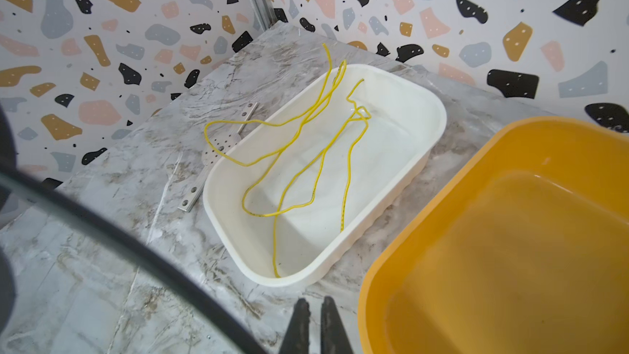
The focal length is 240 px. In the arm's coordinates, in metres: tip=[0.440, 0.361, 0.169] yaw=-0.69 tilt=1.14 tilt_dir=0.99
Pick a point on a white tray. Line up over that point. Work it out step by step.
White tray: pixel (408, 121)
Where the gripper would land: (353, 344)
Gap right in the picture ≈ 0.091 m
Gap up in the picture ≈ 0.202 m
Picture right, in the arm's axes = (cos(yaw), sin(yaw)) = (cos(-0.69), sin(-0.69)) = (0.771, -0.637)
Picture up, in the arm's axes = (-sin(yaw), cos(yaw)) = (0.637, 0.771)
Move = gap right × picture right + gap up × picture up = 0.091 × (0.771, -0.637) + 0.202 × (0.637, 0.771) = (0.199, 0.098) m
Target = tip + move = (0.440, 0.361) + (0.199, 0.098) = (0.639, 0.459) m
Length of the move = √(0.199² + 0.098²) = 0.222 m
Lined up to begin with (within 0.02 m)? 0.222 ≥ 0.02, so no
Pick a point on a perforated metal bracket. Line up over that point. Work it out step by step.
Perforated metal bracket: pixel (225, 140)
Where the gripper would land: (353, 344)
Gap right in the picture ≈ -0.172 m
Gap up in the picture ≈ 0.252 m
Picture right, in the arm's axes = (cos(yaw), sin(yaw)) = (cos(-0.69), sin(-0.69)) = (0.771, -0.637)
Picture up, in the arm's axes = (-sin(yaw), cos(yaw)) = (0.637, 0.771)
Move = gap right × picture right + gap up × picture up = -0.172 × (0.771, -0.637) + 0.252 × (0.637, 0.771) = (0.028, 0.304) m
Target = tip + move = (0.440, 0.361) + (0.028, 0.304) = (0.468, 0.665) m
Length of the move = √(0.028² + 0.304²) = 0.305 m
Lined up to begin with (within 0.02 m)? 0.305 ≥ 0.02, so no
